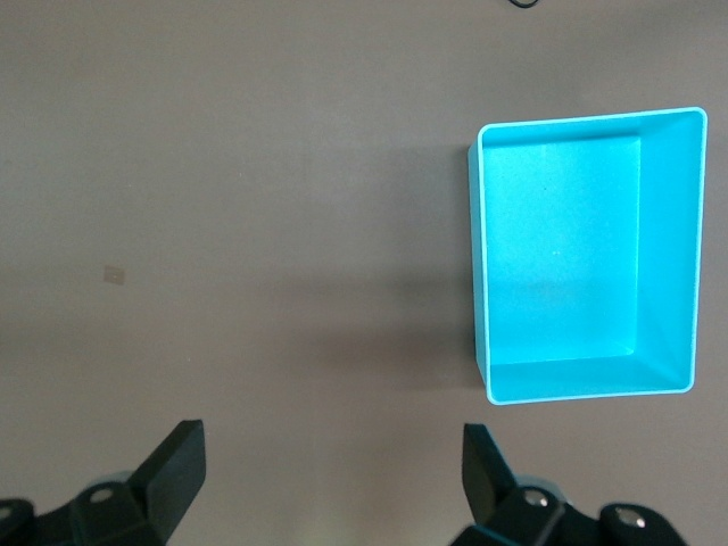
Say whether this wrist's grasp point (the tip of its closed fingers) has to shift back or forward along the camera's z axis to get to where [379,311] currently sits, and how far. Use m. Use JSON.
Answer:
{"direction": "forward", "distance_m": 0.444}

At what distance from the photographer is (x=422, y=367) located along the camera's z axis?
620 mm

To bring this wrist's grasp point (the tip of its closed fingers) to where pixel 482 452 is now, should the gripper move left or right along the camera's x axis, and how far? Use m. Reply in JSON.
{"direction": "right", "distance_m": 0.045}

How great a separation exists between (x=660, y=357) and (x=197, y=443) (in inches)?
23.38

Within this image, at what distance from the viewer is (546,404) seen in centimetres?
62.8

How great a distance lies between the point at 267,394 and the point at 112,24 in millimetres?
525

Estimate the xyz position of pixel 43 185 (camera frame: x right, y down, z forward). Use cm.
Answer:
(-43.2, -11.9, 58.2)

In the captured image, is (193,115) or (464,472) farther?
(193,115)

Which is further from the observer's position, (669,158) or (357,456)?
(357,456)

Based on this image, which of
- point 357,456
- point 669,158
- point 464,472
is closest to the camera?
point 464,472

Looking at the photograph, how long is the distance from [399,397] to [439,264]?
0.649ft

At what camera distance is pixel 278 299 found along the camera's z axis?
1.982 feet

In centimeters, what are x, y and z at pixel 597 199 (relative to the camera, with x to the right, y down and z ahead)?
(30.9, -10.1, 58.5)

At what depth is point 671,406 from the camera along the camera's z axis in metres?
0.62

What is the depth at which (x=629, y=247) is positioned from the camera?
0.59 metres

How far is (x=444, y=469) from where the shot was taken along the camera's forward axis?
64.3 cm

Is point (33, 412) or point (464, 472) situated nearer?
point (464, 472)

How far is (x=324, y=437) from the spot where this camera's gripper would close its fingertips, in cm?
50.6

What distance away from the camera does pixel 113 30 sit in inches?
21.77

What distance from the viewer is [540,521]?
9.7 centimetres

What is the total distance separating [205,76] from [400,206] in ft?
0.99

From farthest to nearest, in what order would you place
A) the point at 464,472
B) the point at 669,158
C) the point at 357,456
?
the point at 357,456 > the point at 669,158 > the point at 464,472

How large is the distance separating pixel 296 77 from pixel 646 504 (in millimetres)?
782

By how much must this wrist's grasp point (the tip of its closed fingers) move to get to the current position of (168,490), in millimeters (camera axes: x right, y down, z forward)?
(-45, 1, -41)

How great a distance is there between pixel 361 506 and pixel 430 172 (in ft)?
1.62

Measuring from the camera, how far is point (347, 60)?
1.830 feet

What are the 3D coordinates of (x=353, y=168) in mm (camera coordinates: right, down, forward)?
(-18, -139, 578)
